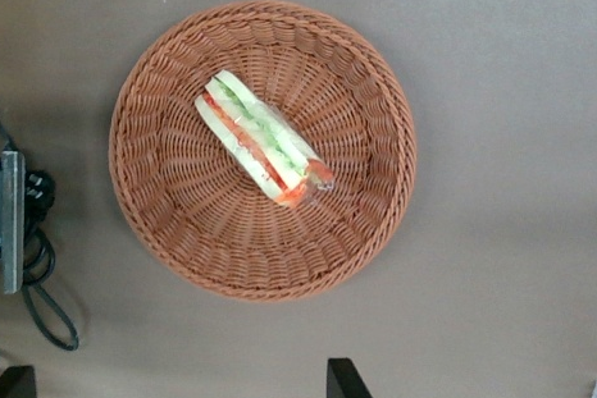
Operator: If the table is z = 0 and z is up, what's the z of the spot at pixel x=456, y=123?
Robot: 0.0 centimetres
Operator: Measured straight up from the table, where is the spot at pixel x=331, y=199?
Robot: 1.7 centimetres
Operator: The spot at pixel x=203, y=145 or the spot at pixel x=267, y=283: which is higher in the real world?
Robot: the spot at pixel x=267, y=283
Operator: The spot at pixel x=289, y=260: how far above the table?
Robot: 2.7 centimetres
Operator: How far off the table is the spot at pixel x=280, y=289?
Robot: 5.5 centimetres
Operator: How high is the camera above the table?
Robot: 51.6 centimetres
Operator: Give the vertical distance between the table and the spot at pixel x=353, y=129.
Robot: 1.7 centimetres
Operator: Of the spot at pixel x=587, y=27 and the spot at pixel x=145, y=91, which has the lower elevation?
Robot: the spot at pixel x=587, y=27
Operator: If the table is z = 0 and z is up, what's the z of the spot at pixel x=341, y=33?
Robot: 5.6 centimetres
